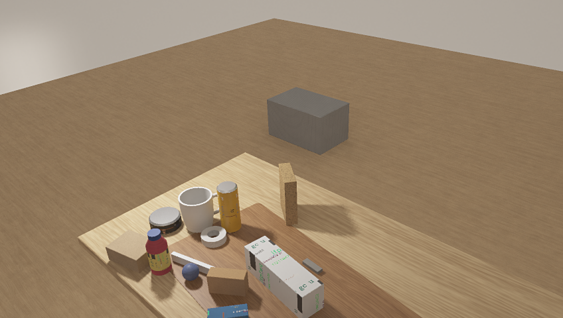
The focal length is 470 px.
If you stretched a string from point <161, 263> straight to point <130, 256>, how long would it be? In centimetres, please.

About 8.0 cm

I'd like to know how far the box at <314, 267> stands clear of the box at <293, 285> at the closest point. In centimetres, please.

About 5.2 cm

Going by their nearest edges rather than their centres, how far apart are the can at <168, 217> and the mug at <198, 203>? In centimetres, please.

About 0.8 cm

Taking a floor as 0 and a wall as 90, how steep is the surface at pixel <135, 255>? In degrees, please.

About 1 degree

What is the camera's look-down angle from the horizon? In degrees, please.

About 30 degrees

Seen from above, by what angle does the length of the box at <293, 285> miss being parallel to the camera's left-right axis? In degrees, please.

About 52 degrees

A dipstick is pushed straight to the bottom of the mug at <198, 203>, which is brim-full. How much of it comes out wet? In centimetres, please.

About 8.9 cm

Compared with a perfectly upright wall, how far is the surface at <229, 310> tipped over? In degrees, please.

About 90 degrees

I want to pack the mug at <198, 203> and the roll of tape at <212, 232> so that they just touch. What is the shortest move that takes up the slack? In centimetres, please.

About 1.0 cm

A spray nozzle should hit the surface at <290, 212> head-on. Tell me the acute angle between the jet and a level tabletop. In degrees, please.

About 0 degrees

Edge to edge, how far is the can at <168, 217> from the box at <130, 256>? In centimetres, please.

About 5.5 cm

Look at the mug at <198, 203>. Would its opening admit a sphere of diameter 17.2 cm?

Nope

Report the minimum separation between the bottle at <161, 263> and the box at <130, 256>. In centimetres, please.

About 1.0 cm

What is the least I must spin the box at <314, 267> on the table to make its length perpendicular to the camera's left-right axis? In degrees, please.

About 40 degrees

